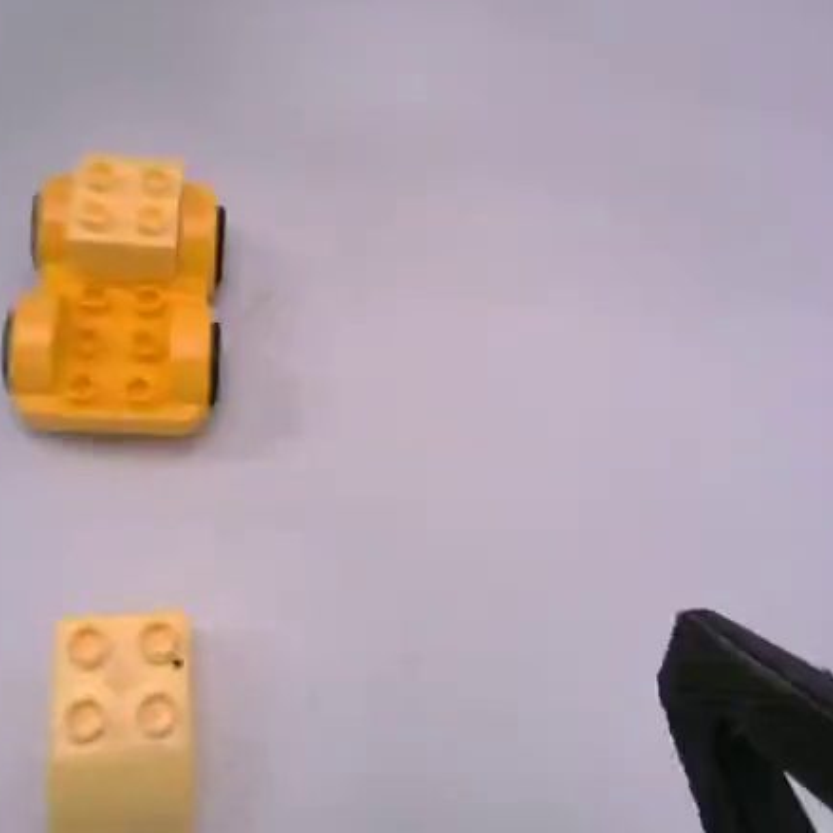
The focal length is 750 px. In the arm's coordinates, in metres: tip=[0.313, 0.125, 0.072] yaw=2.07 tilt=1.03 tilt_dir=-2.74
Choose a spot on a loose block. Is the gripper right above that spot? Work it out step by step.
Loose block: pixel (122, 720)
Where the gripper would land: (242, 760)
Error right in the image ≈ -0.029 m
Error up in the image ≈ 0.006 m
Image right, in the arm's axes = (cos(yaw), sin(yaw)) = (cos(2.07), sin(2.07)) = (-0.479, 0.878)
Image up, in the arm's axes = (-sin(yaw), cos(yaw)) = (-0.878, -0.479)
Move = error right × image right + error up × image up = -0.029 × (-0.479, 0.878) + 0.006 × (-0.878, -0.479) = (0.009, -0.028) m
Goal = tip + move = (0.313, 0.125) + (0.009, -0.028) = (0.322, 0.097) m
Length of the move = √(0.009² + (-0.028)²) = 0.029 m
Lined up (within 0.02 m)? 0.029 ≥ 0.02, so no
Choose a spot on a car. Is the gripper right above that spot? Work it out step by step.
Car: pixel (118, 300)
Where the gripper would land: (242, 760)
Error right in the image ≈ -0.045 m
Error up in the image ≈ 0.124 m
Image right, in the arm's axes = (cos(yaw), sin(yaw)) = (cos(2.07), sin(2.07)) = (-0.479, 0.878)
Image up, in the arm's axes = (-sin(yaw), cos(yaw)) = (-0.878, -0.479)
Move = error right × image right + error up × image up = -0.045 × (-0.479, 0.878) + 0.124 × (-0.878, -0.479) = (-0.087, -0.099) m
Goal = tip + move = (0.313, 0.125) + (-0.087, -0.099) = (0.226, 0.026) m
Length of the move = √((-0.087)² + (-0.099)²) = 0.132 m
Lined up (within 0.02 m)? 0.132 ≥ 0.02, so no
